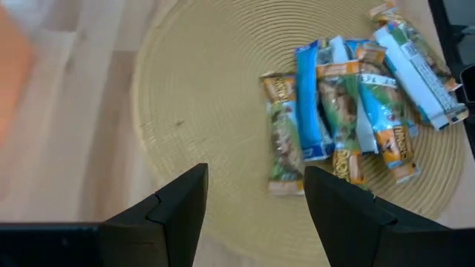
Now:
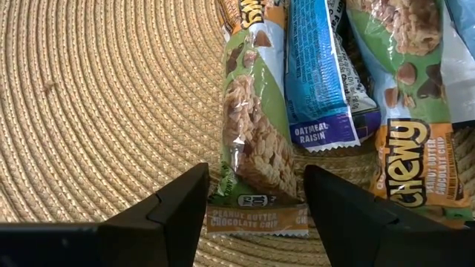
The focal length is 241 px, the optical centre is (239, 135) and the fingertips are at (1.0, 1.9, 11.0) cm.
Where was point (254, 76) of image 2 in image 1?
[286, 125]
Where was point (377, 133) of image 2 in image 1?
[333, 153]
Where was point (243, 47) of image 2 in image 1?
[280, 112]
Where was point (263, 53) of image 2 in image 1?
[290, 115]
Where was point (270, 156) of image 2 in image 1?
[295, 157]
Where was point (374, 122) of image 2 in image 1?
[332, 148]
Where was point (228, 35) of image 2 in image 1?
[270, 103]
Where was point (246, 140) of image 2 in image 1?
[285, 151]
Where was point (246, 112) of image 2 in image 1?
[283, 140]
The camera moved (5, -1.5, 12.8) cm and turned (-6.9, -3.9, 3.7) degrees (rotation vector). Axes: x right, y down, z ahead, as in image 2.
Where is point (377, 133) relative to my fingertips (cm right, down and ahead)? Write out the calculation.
In image 1: (333, 153)
Lens distortion: small
With the camera's turn undone = (333, 153) rotated by (6.9, 3.9, -3.7) degrees = (352, 117)
Disparity in x = 352 − 377 = -25 px
Pixels from centre = 352 − 239 = 113 px
Depth = (focal length × move right − pixels from centre × move ahead) ÷ disparity = (241 × 5 − 113 × 12.8) ÷ (-25) = (1205 − 1446.4) ÷ (-25) = -241.4 ÷ (-25) = 9.7 cm
Right of the camera = (x − centre x) × depth ÷ focal length = (377 − 239) × 9.7 ÷ 241 = 5.6 cm
Down from the camera = (y − centre y) × depth ÷ focal length = (133 − 135) × 9.7 ÷ 241 = -0.1 cm
From the fingertips = (right, down, depth) − fingertips = (5.6, -0.1, 9.7) − (1.0, 1.9, 11.0) = (4.6, -2.0, -1.3) cm
Would the fingertips close on that exact spot? no
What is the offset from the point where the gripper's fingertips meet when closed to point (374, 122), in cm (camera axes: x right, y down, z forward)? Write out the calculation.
In image 1: (332, 148)
Lens distortion: small
With the camera's turn undone = (332, 148) rotated by (6.9, 3.9, -3.7) degrees = (351, 112)
Disparity in x = 351 − 374 = -23 px
Pixels from centre = 351 − 239 = 112 px
Depth = (focal length × move right − pixels from centre × move ahead) ÷ disparity = (241 × 5 − 112 × 12.8) ÷ (-23) = (1205 − 1433.6) ÷ (-23) = -228.6 ÷ (-23) = 9.9 cm
Right of the camera = (x − centre x) × depth ÷ focal length = (374 − 239) × 9.9 ÷ 241 = 5.5 cm
Down from the camera = (y − centre y) × depth ÷ focal length = (122 − 135) × 9.9 ÷ 241 = -0.5 cm
From the fingertips = (right, down, depth) − fingertips = (5.5, -0.5, 9.9) − (1.0, 1.9, 11.0) = (4.5, -2.4, -1.1) cm
Would the fingertips close on that exact spot? no
